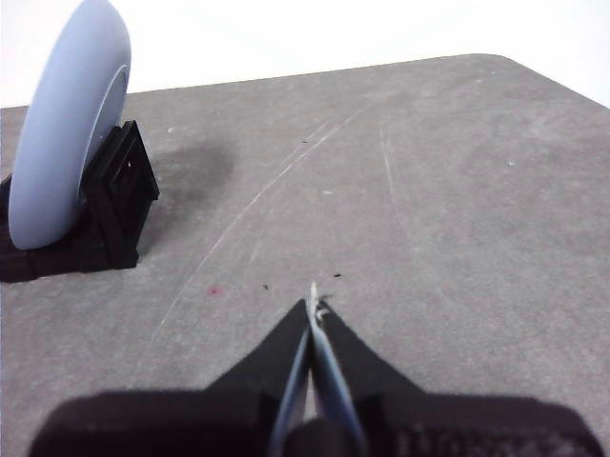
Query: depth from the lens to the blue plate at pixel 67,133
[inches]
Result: approx. 10.1 in
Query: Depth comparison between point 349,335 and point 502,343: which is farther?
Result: point 502,343
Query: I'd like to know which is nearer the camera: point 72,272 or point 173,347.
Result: point 173,347
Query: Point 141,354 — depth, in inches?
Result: approx. 10.5 in
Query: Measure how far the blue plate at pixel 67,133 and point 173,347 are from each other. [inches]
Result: approx. 5.7 in
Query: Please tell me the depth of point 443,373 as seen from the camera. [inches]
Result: approx. 9.5 in
